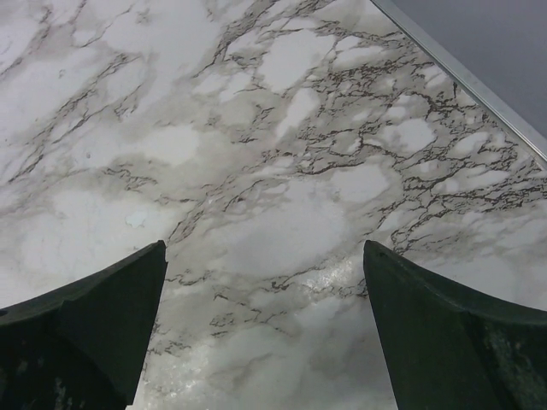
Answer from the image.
For the surface at [12, 173] versus the surface at [235, 206], the deeper object is the surface at [12, 173].
In camera coordinates, the surface at [484, 114] has a depth of 198 mm.
Of the surface at [194, 132] and the surface at [69, 63], the camera is closer to the surface at [194, 132].
